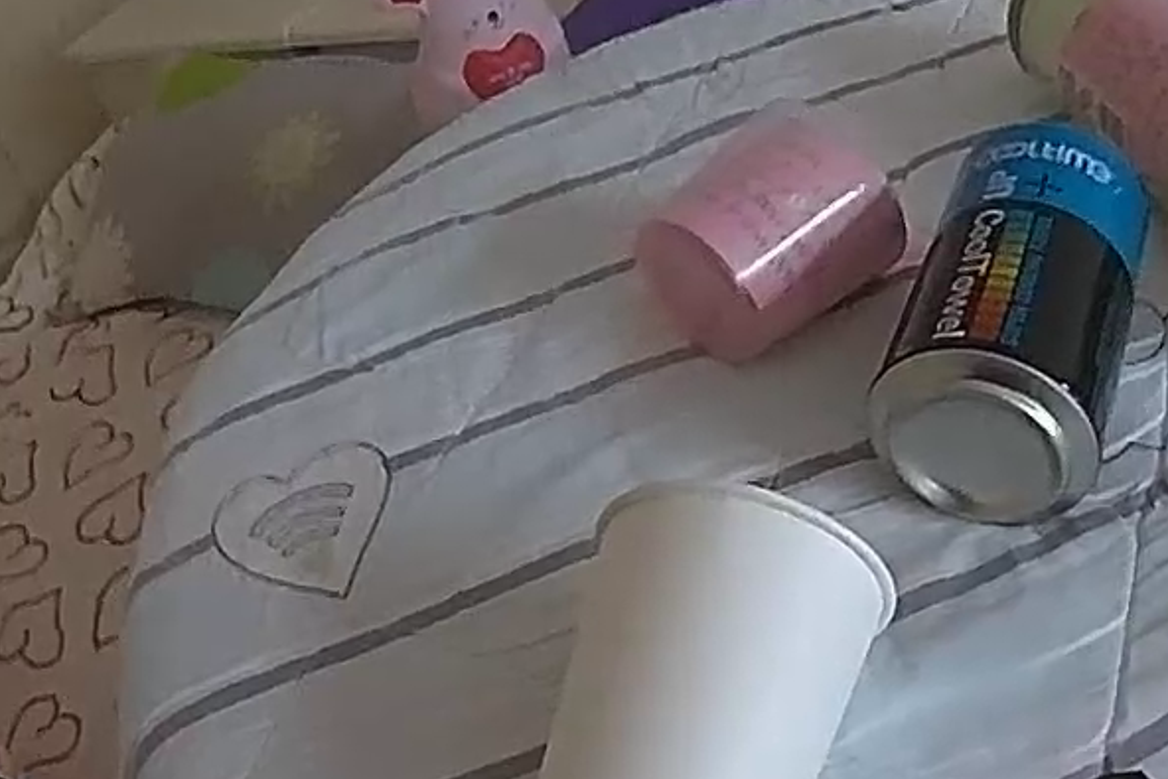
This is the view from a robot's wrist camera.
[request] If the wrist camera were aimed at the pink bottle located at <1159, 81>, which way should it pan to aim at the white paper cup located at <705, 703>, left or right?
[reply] left
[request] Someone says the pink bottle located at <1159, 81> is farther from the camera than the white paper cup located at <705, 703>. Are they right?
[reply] yes
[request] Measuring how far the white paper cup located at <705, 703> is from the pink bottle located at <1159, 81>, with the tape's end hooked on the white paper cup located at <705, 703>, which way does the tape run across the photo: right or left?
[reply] right
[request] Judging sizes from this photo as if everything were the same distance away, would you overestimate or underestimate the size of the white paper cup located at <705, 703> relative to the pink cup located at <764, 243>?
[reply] overestimate
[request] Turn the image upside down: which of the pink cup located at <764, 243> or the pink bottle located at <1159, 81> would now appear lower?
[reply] the pink bottle
